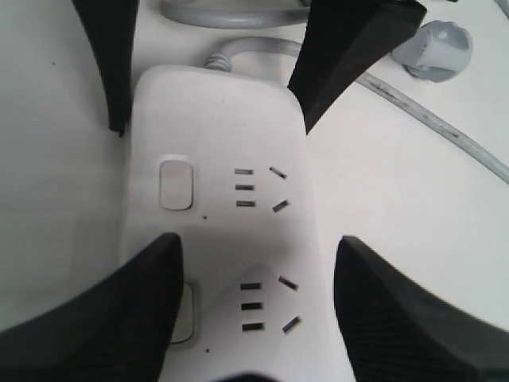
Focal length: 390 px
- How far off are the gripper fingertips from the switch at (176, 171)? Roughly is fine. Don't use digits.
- five centimetres
